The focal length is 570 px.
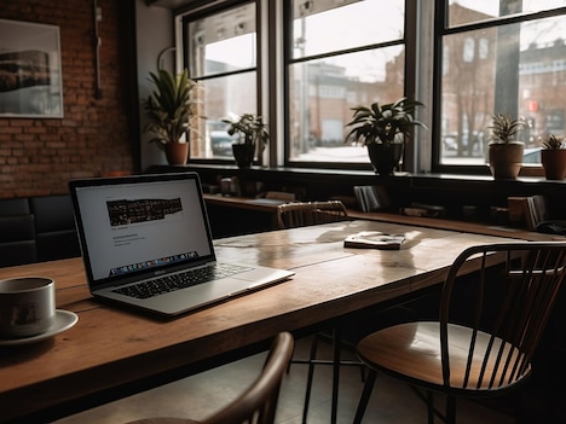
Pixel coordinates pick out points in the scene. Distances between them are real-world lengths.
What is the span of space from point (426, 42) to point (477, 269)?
7.91 ft

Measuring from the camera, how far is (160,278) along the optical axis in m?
1.49

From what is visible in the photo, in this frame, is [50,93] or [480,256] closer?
[480,256]

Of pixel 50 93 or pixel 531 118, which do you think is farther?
pixel 50 93

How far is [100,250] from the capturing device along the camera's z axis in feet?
4.59

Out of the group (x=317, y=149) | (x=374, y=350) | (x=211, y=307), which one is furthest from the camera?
(x=317, y=149)

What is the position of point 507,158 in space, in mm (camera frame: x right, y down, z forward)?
(1210, -287, 3089)

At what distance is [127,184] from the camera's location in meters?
1.50

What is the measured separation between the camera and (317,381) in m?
2.94

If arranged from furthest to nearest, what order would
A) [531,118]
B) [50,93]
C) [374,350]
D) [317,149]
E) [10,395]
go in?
[50,93]
[317,149]
[531,118]
[374,350]
[10,395]

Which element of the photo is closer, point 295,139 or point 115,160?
point 295,139

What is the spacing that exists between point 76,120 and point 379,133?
3.67m

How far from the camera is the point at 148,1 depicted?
19.9ft

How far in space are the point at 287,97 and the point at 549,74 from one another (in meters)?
2.33

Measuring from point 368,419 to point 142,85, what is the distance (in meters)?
4.70

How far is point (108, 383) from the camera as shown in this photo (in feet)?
3.17

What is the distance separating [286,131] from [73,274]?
3660 millimetres

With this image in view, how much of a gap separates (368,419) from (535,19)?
243 centimetres

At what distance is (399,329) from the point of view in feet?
6.67

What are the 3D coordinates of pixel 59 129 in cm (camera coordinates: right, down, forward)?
(-233, -86, 583)

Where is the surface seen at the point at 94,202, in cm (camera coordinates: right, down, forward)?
(-48, -2, 142)

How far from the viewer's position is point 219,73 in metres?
5.87

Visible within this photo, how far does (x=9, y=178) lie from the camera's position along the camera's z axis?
5595 mm
